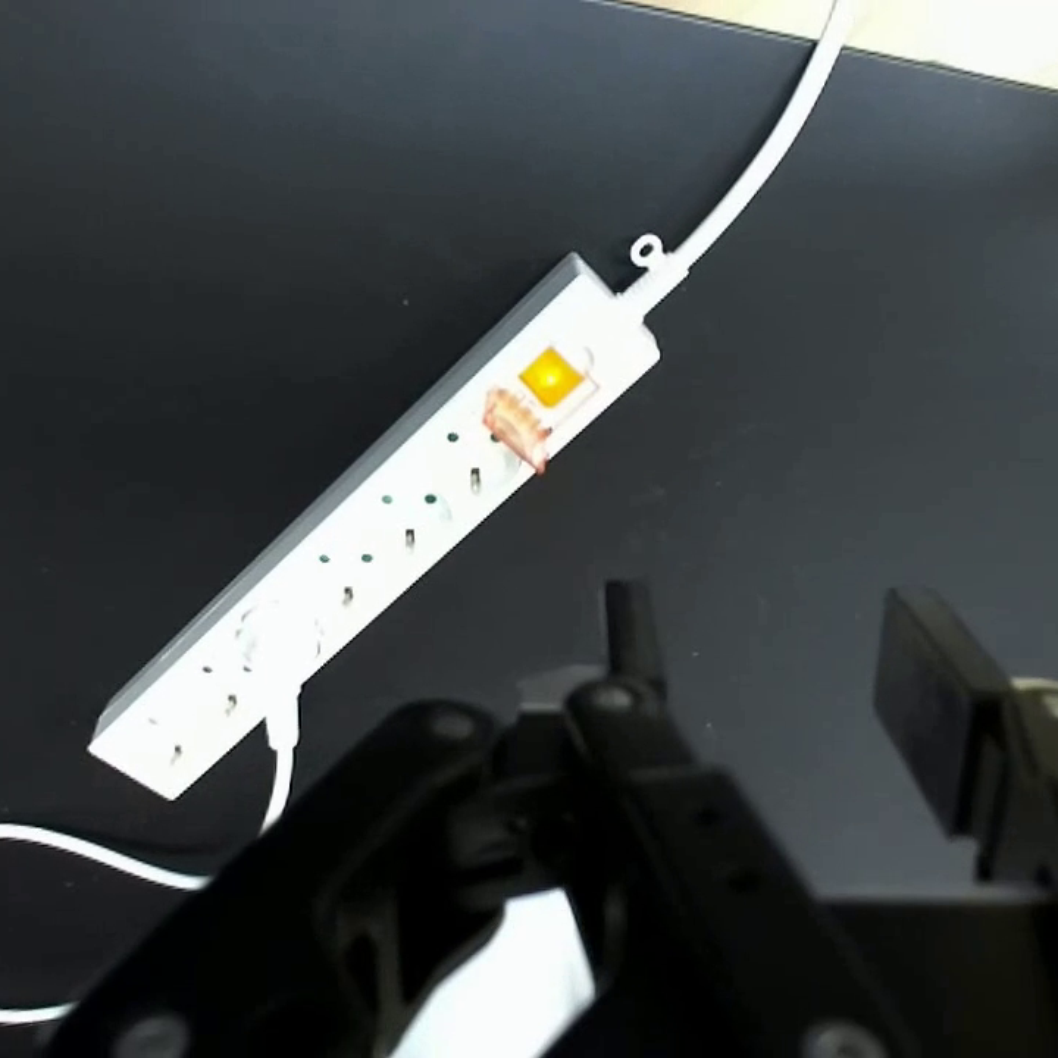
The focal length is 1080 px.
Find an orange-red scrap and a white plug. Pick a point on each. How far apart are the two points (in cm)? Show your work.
Orange-red scrap: at (515, 428), depth ~ 44.2 cm
White plug: at (275, 645), depth ~ 47.9 cm
Difference across the image ~ 14.3 cm
Depth difference = 47.9 - 44.2 = 3.7 cm
Total distance = sqrt(difference across the image**2 + depth difference**2) = sqrt(14.3**2 + 3.7**2) = 14.8 cm
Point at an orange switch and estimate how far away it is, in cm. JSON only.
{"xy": [550, 376], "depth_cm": 44.6}
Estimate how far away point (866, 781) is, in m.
0.623
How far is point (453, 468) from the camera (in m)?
0.472
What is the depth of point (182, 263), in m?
0.441
